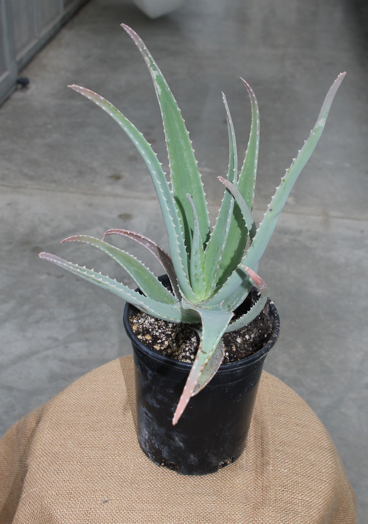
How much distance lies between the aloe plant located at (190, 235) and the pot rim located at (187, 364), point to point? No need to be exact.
roughly 15 cm

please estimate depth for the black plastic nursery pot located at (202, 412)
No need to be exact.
roughly 86 cm

